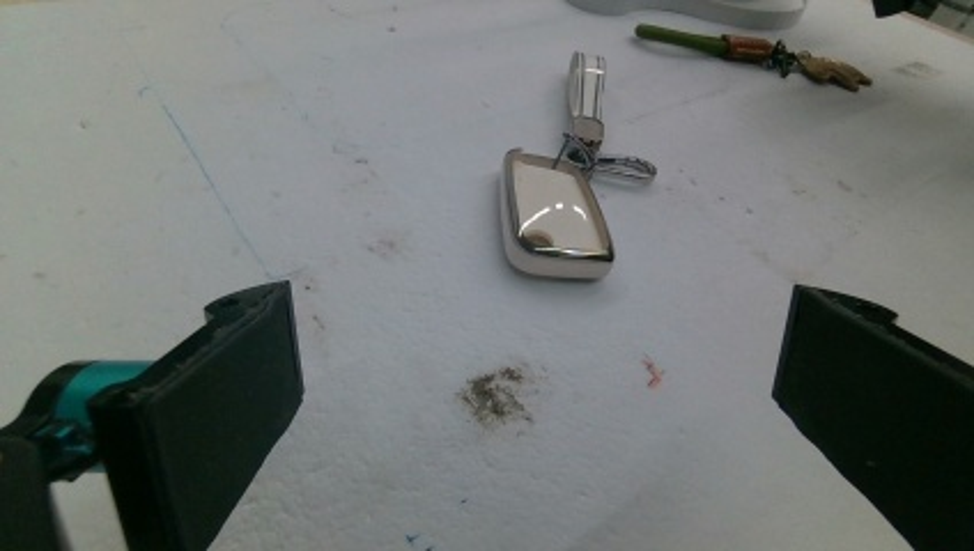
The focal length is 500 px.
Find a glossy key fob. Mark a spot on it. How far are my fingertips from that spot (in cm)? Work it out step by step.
Where the fingertips would meet: pixel (529, 308), depth: about 11.4 cm
Glossy key fob: pixel (552, 223), depth: about 19.3 cm
Forward = object depth - fingertip depth = 19.3 - 11.4 = 7.9 cm
Right of the fingertips: about 1.6 cm
Down from the fingertips: about -2.8 cm
Total distance = sqrt(forward^2 + right^2 + down^2) = sqrt(7.9^2 + 1.6^2 + (-2.8)^2) = 8.5 cm
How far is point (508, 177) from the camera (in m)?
0.210
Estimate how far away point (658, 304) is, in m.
0.193
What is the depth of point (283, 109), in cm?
24.5
